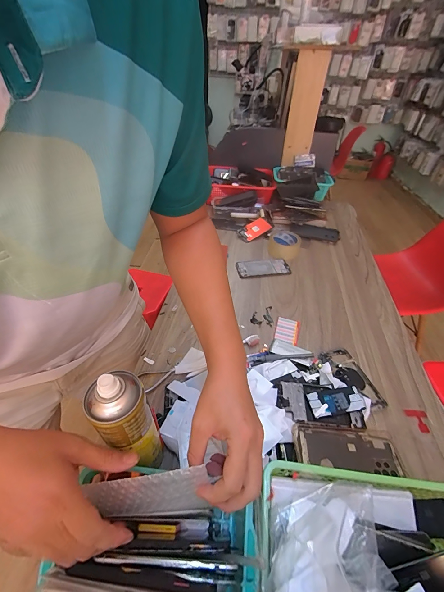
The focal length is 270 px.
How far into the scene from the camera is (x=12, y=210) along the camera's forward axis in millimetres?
202

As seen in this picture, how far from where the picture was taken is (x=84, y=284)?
0.958 ft

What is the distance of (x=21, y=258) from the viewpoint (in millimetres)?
229

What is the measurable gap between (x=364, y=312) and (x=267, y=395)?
0.373 m

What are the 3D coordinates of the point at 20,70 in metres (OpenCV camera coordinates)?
(-0.108, -0.121, 0.146)

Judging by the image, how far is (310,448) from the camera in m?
0.426

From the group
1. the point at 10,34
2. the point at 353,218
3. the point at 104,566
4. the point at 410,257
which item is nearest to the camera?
the point at 10,34

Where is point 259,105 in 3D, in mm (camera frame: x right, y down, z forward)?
(273, -1403, 2002)

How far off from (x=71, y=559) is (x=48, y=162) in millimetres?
351

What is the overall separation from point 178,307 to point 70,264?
428 millimetres

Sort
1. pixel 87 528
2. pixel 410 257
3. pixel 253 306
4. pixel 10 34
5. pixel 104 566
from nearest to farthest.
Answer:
pixel 10 34 → pixel 87 528 → pixel 104 566 → pixel 253 306 → pixel 410 257

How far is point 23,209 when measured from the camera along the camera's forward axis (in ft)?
0.673

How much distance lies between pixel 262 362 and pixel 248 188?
748 mm

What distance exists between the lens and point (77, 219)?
0.236 meters

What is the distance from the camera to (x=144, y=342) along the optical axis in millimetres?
604

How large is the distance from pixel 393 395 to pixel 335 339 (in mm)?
153

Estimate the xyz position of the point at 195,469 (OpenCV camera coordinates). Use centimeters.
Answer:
(-2.8, 18.4, 28.9)

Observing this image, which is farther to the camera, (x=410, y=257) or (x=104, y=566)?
(x=410, y=257)

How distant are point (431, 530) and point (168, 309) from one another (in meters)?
0.586

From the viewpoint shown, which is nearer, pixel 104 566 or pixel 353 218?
pixel 104 566

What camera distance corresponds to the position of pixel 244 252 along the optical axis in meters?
0.879

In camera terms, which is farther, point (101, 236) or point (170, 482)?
point (170, 482)

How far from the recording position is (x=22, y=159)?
7.36 inches
